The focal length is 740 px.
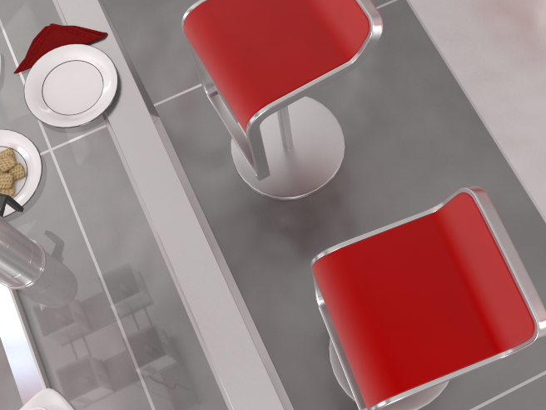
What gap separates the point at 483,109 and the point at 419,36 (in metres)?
0.39

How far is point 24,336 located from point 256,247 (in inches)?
46.0

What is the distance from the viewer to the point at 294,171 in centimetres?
268

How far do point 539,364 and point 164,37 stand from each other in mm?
1847

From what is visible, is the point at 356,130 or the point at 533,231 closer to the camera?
the point at 533,231

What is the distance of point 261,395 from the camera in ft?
4.77

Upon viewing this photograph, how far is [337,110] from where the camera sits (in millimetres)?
2766

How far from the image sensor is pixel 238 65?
6.61ft

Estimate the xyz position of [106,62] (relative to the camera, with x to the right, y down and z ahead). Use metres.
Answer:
(-0.38, -0.33, 1.73)

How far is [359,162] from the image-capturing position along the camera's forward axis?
8.81ft

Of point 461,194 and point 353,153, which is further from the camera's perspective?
point 353,153

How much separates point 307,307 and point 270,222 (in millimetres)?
332

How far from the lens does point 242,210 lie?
2660 millimetres

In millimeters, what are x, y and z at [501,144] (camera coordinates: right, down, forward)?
(836, -221, 2664)

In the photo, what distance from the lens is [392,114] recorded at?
2741 millimetres

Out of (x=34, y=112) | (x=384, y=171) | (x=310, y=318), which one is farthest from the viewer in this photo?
(x=384, y=171)

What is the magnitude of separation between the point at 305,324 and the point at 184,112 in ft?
3.05

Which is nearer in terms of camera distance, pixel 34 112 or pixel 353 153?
pixel 34 112

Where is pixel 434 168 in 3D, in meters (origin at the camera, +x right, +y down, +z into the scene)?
(0.59, -0.13, 2.65)

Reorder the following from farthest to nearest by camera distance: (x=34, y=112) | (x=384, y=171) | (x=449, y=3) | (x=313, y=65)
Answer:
(x=449, y=3), (x=384, y=171), (x=313, y=65), (x=34, y=112)

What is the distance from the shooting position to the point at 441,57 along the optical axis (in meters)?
2.81

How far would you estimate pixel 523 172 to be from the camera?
262 cm

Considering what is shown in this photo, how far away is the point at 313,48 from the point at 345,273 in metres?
0.64
